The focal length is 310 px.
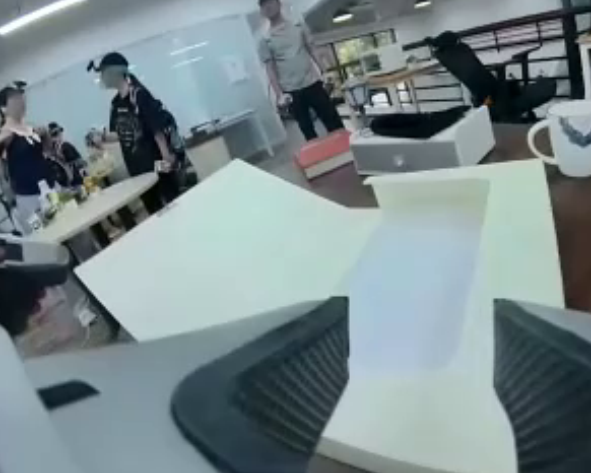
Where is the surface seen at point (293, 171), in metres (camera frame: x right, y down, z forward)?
(-0.010, -0.166, 0.811)

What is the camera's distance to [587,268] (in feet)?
0.621

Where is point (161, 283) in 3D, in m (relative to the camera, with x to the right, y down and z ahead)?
(-0.165, 0.060, 0.403)

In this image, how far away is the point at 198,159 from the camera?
65.9 centimetres

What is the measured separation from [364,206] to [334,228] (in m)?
0.069

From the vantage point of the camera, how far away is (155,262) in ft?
1.403

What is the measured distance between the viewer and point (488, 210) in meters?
0.237

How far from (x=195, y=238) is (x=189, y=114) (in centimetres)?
473.2

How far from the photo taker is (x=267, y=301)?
1.195 feet

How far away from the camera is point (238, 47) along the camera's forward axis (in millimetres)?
4487

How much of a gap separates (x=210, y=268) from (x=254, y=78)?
5066mm

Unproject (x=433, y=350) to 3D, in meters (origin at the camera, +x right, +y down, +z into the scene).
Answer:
(0.099, 0.093, 0.224)

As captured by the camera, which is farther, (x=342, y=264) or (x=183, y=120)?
(x=183, y=120)

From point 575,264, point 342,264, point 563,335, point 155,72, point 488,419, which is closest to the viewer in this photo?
point 563,335

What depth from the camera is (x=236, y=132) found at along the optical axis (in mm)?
4649

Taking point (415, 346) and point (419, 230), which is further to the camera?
point (419, 230)

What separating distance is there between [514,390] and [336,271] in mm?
292

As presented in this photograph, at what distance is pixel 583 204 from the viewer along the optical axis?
242 millimetres

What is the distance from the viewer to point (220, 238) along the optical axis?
1.500 ft

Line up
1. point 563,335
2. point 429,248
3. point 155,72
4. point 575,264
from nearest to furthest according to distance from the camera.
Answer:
point 563,335 < point 575,264 < point 429,248 < point 155,72

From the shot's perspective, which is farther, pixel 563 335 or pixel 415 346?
pixel 415 346

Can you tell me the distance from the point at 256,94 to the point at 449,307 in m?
5.204

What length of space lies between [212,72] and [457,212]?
16.710 feet
